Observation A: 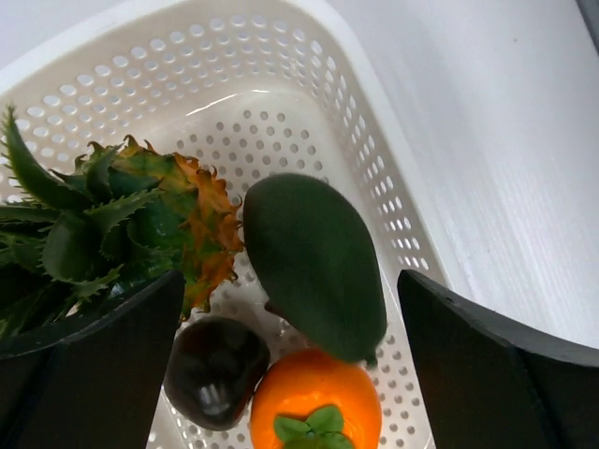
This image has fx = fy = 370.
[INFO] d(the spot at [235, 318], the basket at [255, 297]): 2.1cm.
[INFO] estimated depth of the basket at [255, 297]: 26.2cm.
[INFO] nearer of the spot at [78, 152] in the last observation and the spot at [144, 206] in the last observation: The spot at [144, 206] in the last observation.
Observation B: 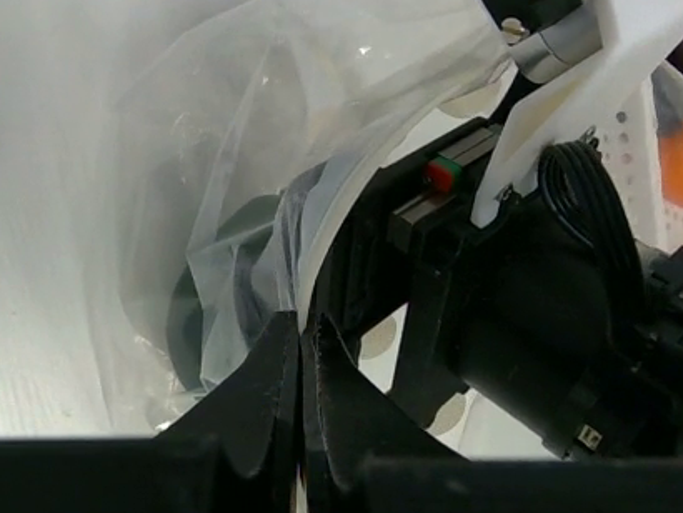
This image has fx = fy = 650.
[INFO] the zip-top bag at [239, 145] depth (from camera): 31.7cm.
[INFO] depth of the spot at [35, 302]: 26.9cm.
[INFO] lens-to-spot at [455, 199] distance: 15.9cm.
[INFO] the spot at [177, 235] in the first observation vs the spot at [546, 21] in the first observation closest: The spot at [177, 235] in the first observation.
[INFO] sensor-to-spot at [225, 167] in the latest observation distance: 31.3cm.
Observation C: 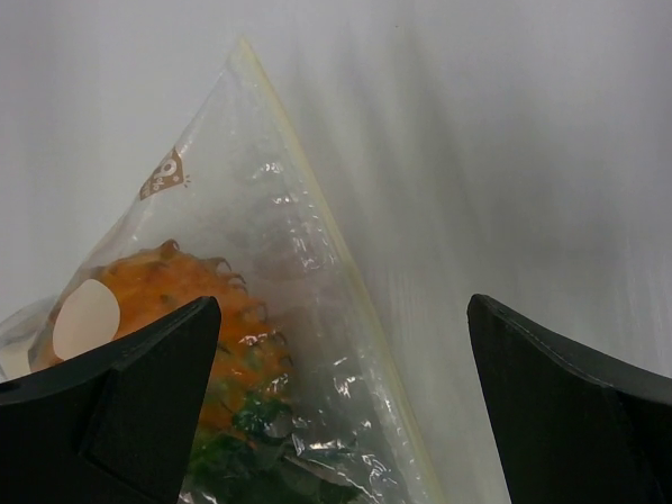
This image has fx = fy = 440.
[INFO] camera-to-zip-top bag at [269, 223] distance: 23.3cm.
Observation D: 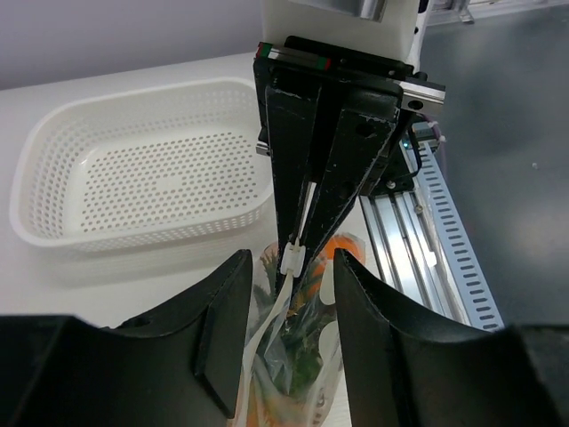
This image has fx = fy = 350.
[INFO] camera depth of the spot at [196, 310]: 8.3cm.
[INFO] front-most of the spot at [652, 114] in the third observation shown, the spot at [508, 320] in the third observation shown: The spot at [508, 320] in the third observation shown.
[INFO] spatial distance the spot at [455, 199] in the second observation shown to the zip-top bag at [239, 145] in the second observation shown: 18.1cm.
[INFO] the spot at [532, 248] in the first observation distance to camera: 24.9cm.
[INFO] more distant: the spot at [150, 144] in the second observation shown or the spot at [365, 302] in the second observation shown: The spot at [150, 144] in the second observation shown.
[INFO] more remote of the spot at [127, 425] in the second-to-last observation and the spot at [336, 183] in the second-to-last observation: The spot at [336, 183] in the second-to-last observation.
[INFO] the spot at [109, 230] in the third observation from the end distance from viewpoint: 28.4cm.
